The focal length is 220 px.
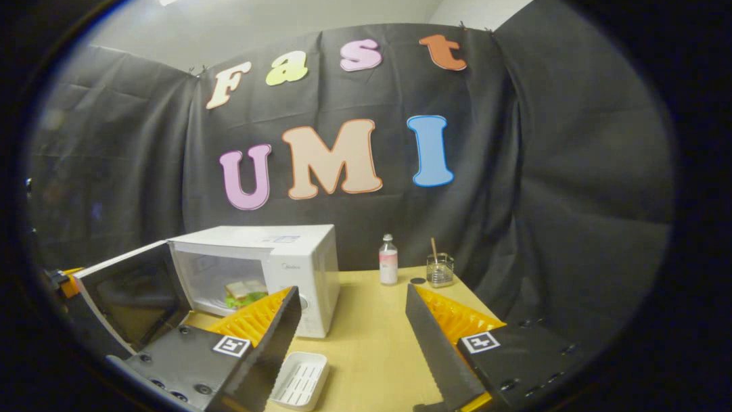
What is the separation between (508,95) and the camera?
67.4cm

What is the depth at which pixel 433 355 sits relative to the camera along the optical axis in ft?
0.27

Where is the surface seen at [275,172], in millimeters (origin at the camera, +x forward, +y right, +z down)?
(799, -357, -147)

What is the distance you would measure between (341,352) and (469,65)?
1217mm

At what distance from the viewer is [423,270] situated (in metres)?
0.78

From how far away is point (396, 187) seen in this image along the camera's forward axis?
30.72 inches

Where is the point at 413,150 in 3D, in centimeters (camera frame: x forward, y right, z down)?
(76.2, 17.7, -22.9)

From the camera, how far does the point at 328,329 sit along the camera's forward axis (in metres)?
0.41

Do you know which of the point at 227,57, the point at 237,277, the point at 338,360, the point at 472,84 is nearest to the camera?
the point at 338,360

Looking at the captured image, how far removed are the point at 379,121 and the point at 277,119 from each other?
0.42 metres

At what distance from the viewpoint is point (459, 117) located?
0.74m

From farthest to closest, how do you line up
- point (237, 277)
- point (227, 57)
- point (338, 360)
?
1. point (227, 57)
2. point (237, 277)
3. point (338, 360)

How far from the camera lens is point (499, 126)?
709 mm

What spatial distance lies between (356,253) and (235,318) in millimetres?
746

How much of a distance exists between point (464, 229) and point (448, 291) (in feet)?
1.03

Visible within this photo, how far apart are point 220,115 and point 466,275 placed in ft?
4.70

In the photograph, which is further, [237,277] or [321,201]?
[321,201]

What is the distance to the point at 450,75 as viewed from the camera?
71.8cm

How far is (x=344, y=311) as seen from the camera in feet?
1.71

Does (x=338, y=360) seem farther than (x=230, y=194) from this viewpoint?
No

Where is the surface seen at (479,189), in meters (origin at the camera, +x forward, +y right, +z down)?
(0.759, 0.438, -0.067)

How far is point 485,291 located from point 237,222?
1167 mm

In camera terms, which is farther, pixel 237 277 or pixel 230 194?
pixel 230 194
